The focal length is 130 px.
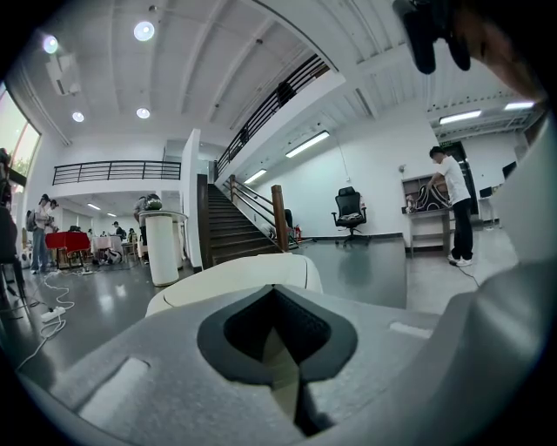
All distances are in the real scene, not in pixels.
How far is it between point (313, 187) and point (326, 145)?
1.121 meters

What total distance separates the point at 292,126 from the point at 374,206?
221.2cm

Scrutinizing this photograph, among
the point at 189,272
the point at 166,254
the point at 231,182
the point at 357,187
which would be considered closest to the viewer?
the point at 166,254

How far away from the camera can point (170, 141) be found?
4.512 metres

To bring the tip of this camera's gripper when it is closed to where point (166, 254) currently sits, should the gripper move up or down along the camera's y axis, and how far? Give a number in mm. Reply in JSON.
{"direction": "down", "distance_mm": 290}

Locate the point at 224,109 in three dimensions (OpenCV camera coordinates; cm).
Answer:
(-239.3, -521.9, 480.3)

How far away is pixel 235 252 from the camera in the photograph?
81.40 inches

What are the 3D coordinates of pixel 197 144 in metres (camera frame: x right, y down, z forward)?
(-1.140, -1.122, 1.588)

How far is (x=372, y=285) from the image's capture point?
29.05 inches

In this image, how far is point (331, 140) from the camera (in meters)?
2.744

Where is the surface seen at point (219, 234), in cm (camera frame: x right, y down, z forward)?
(-106.8, 25.6, 236.0)

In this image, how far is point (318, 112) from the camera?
6.860ft

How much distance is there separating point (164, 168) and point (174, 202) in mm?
1530

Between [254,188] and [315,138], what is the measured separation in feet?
10.953

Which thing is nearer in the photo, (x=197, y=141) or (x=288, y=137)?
(x=197, y=141)

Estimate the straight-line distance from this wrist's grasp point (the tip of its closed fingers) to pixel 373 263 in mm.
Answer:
1454

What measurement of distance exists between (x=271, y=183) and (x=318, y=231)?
7.528 feet

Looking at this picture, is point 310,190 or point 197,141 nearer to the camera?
point 197,141

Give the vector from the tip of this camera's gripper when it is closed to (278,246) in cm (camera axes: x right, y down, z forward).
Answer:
(2.3, 42.0, 235.5)

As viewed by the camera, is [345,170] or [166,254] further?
[345,170]

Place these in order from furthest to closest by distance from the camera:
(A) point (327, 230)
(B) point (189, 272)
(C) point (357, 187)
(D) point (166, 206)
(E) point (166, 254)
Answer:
(D) point (166, 206)
(A) point (327, 230)
(C) point (357, 187)
(B) point (189, 272)
(E) point (166, 254)

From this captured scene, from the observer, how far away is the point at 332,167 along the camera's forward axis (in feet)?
9.224

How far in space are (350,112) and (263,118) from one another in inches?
87.53

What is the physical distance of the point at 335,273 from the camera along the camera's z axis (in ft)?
3.641

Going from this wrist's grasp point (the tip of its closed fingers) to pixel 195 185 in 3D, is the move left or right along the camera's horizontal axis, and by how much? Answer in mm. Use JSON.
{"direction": "left", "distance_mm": 1060}

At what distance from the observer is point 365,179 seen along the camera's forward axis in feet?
7.575

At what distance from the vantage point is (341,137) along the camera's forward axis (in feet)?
8.325
